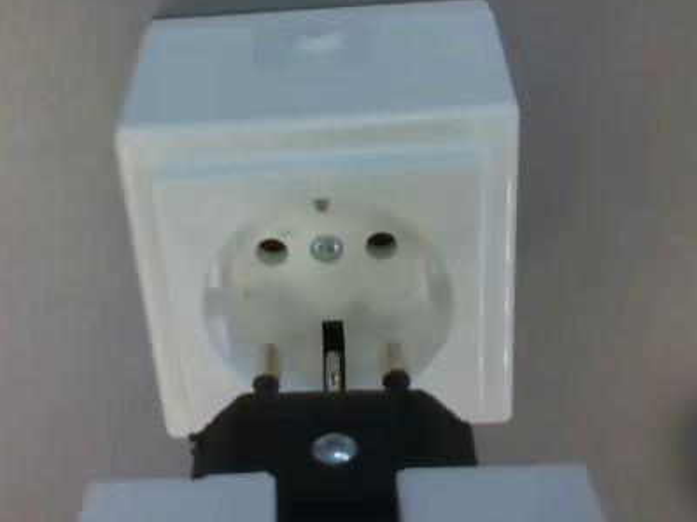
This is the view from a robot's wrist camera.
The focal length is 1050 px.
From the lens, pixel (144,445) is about 25 cm away.
